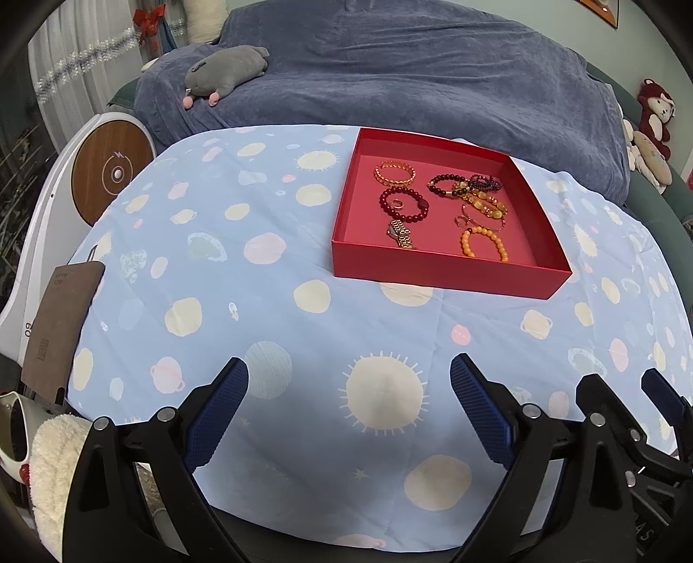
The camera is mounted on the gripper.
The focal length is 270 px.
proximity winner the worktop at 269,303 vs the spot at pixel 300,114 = worktop at 269,303
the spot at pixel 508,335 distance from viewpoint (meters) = 0.21
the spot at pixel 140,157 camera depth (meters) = 0.77
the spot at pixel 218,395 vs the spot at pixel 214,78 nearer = spot at pixel 218,395
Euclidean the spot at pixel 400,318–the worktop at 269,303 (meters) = 0.12
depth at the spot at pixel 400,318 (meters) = 0.23
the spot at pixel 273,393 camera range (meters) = 0.19
